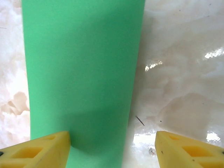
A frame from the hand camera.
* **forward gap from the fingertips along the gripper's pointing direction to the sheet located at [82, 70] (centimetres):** 2.1
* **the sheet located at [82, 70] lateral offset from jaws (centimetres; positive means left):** 2.1
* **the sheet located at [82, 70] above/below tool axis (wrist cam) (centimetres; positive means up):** 4.1
